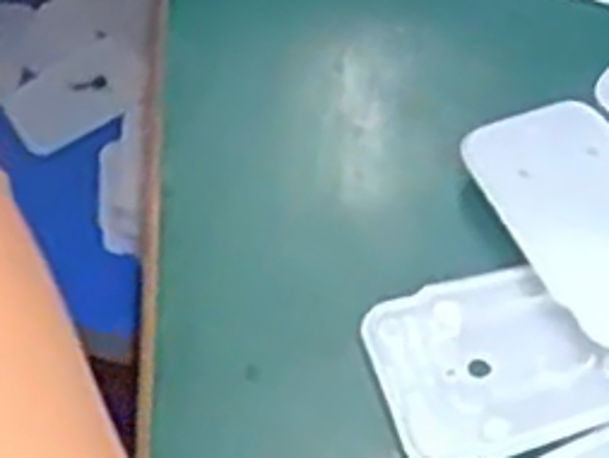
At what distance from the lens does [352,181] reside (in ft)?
1.547

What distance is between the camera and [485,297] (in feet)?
1.095

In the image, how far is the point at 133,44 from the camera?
29.79 inches

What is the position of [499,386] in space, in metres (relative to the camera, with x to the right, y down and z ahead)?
(0.044, 0.035, 0.322)

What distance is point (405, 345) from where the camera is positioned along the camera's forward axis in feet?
1.083

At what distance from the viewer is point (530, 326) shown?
32.8cm

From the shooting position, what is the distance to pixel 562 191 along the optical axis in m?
0.344

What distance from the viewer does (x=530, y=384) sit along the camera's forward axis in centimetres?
32.1

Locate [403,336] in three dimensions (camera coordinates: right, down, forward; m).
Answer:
(0.023, 0.025, 0.331)

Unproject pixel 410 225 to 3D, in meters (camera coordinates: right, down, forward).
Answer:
(0.034, -0.001, 0.463)

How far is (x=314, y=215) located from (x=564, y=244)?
0.158m

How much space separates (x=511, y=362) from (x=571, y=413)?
1.8cm

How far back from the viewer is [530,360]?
1.063 ft

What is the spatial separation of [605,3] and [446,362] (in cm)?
12.8

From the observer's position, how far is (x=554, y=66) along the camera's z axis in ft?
1.341
